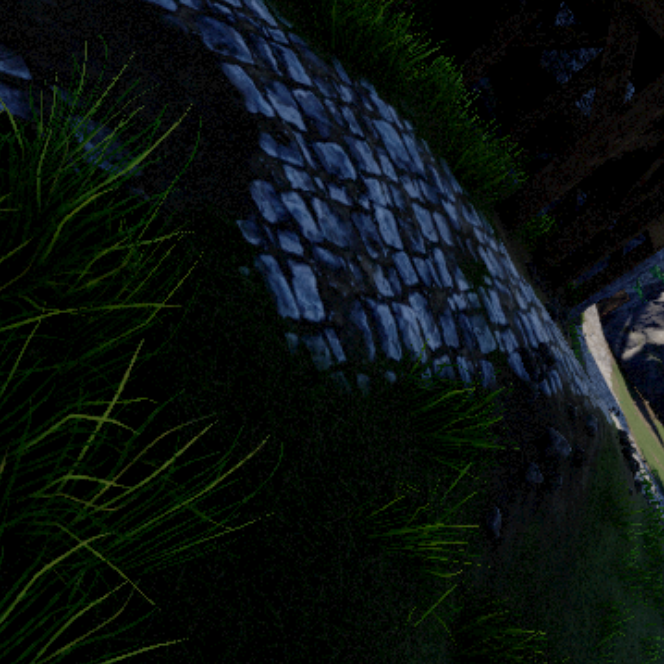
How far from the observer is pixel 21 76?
2.59 m

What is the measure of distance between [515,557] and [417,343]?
2.37 metres

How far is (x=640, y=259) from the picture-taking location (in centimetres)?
1368

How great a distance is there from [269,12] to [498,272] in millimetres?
3036

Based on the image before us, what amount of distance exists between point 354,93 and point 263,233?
8.06ft

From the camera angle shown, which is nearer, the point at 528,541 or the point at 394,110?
the point at 528,541

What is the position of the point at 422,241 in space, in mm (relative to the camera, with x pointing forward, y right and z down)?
(4631, 728, -692)

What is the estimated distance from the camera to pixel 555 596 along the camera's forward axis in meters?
5.79

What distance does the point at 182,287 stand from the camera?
2.46 meters

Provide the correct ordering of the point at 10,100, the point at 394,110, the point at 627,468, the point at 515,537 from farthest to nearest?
the point at 627,468 → the point at 394,110 → the point at 515,537 → the point at 10,100

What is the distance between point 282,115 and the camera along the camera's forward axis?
3906mm

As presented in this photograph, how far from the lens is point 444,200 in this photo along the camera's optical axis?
215 inches

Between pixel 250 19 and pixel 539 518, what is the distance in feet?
15.4

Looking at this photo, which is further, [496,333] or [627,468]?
[627,468]

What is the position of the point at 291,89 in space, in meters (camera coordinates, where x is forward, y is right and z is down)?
(4.22, -0.26, -1.66)

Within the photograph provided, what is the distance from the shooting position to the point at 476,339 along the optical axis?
471cm

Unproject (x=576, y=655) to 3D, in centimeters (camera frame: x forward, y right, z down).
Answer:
(614, 269, 355)

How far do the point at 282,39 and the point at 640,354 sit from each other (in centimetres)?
4065

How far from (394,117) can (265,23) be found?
1.45m

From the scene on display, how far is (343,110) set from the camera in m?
4.60

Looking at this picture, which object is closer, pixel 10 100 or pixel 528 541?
pixel 10 100

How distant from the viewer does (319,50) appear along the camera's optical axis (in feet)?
16.1

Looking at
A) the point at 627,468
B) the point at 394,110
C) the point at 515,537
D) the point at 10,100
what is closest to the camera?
the point at 10,100
